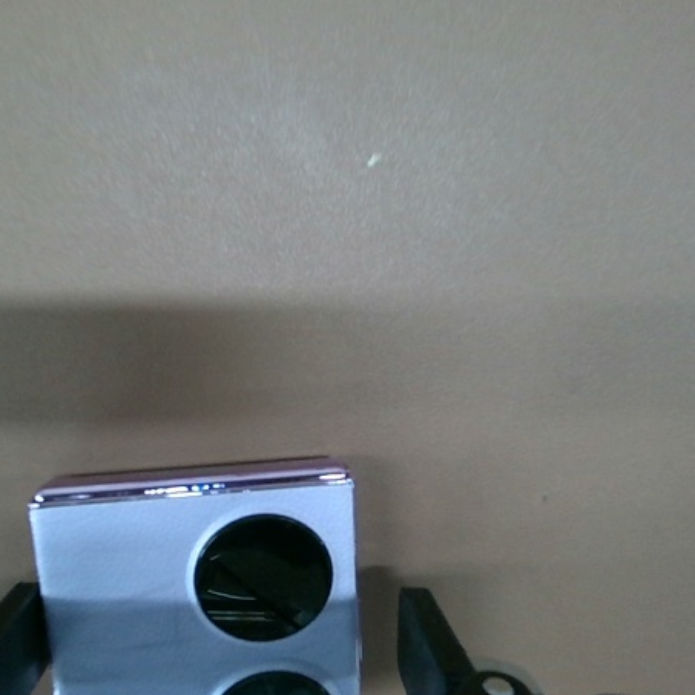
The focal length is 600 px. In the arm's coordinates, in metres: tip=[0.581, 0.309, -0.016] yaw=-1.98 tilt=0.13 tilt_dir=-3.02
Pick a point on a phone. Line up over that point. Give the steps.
Phone: at (128, 583)
Where the gripper would land: (225, 599)
Offset right in the image ≈ -0.021 m
Offset up in the image ≈ 0.019 m
Image right, in the arm's axes = (cos(yaw), sin(yaw)) = (cos(-1.98), sin(-1.98)) = (-0.398, -0.917)
Image up, in the arm's axes = (-sin(yaw), cos(yaw)) = (0.917, -0.398)
Move = offset right × image right + offset up × image up = -0.021 × (-0.398, -0.917) + 0.019 × (0.917, -0.398) = (0.026, 0.012) m
Goal = tip + move = (0.581, 0.309) + (0.026, 0.012) = (0.607, 0.321) m
Length of the move = √(0.026² + 0.012²) = 0.029 m
Already lined up (within 0.02 m)? 0.029 ≥ 0.02, so no
